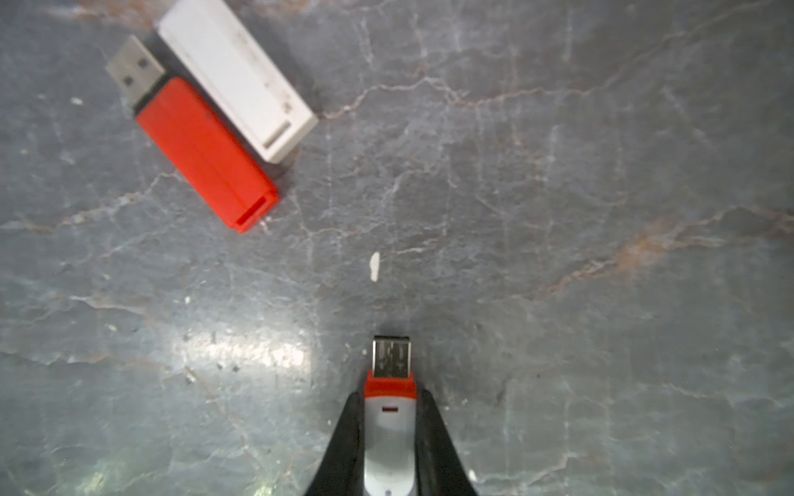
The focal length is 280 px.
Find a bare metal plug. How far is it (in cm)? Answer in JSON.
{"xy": [391, 356], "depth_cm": 9.0}
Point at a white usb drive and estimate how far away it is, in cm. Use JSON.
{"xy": [388, 432], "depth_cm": 8.6}
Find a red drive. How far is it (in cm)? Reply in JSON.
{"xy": [206, 158], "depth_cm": 7.5}
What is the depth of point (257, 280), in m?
0.090
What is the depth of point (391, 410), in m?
0.085
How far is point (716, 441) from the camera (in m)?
0.099
